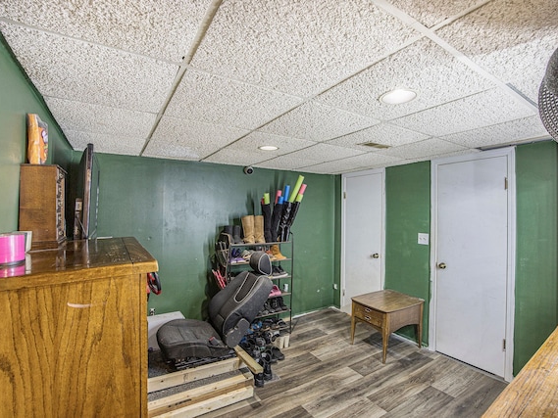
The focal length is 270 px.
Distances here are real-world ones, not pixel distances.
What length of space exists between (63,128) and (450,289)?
396cm

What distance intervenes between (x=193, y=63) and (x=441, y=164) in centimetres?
298

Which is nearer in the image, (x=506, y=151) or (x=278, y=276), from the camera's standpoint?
(x=506, y=151)

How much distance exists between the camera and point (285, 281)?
407cm

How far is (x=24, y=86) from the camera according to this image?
1.26m

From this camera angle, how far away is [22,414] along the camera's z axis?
650 millimetres

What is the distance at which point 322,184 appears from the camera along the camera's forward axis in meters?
4.45

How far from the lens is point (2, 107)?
105 cm

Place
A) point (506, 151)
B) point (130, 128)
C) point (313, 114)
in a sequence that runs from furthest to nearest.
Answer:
point (506, 151)
point (130, 128)
point (313, 114)

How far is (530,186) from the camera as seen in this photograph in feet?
8.24

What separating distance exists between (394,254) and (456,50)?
2.96 m

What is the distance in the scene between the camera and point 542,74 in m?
1.22

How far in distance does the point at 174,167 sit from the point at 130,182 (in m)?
0.50

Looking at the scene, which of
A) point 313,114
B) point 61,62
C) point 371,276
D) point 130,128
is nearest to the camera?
point 61,62

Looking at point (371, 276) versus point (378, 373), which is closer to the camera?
point (378, 373)

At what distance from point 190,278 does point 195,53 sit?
9.16 feet

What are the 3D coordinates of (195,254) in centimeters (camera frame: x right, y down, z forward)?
(-104, 56, 336)

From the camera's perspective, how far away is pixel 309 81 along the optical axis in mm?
1295

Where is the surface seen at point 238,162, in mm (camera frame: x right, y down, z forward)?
(-520, -594, 3489)

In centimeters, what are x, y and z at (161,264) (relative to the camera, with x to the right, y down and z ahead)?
(-139, 66, 317)

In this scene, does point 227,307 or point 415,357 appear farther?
point 415,357

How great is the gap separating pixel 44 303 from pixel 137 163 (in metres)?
2.71

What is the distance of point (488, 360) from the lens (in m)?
2.74
